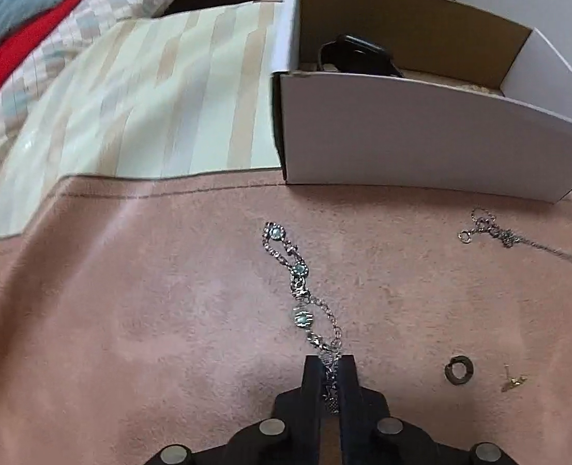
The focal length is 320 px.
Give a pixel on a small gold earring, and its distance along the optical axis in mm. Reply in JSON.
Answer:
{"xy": [513, 381], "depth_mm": 110}

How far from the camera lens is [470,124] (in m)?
0.112

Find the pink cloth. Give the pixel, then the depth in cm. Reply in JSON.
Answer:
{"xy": [143, 318], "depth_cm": 13.5}

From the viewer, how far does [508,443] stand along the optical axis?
0.097m

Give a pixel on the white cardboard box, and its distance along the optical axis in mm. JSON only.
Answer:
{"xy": [427, 137], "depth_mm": 123}

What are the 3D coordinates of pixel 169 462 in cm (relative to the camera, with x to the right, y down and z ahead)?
(-3.1, 5.4, 5.9)

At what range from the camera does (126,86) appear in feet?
0.693

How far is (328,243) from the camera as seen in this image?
0.148 m

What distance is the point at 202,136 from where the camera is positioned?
181 millimetres

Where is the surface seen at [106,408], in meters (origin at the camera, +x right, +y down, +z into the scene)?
(-0.089, 0.078, 0.116)

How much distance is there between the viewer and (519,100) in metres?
0.181

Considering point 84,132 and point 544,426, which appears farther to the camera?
point 84,132

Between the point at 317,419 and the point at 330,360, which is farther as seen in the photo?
the point at 330,360

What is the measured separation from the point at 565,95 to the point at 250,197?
0.209 m

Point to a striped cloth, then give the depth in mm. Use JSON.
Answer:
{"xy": [143, 101], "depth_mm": 178}

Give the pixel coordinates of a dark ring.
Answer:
(458, 371)

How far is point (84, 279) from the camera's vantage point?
0.143 meters

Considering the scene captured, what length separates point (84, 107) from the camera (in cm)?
20.7

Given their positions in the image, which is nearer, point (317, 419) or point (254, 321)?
point (317, 419)

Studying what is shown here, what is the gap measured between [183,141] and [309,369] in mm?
145

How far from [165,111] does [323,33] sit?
11.5 cm

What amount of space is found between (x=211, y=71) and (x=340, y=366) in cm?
19.7
